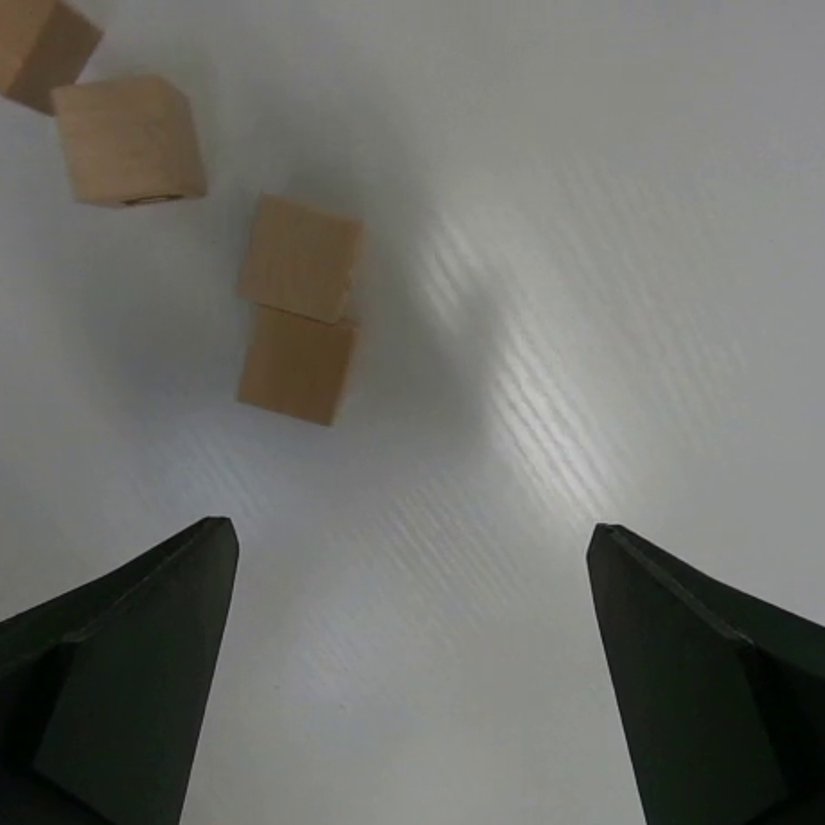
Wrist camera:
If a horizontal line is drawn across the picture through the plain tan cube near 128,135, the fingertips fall below it.
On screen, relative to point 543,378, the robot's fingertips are lower.
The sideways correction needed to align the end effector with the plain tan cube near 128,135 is 74 mm left.
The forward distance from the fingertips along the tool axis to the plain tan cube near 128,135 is 104 mm.
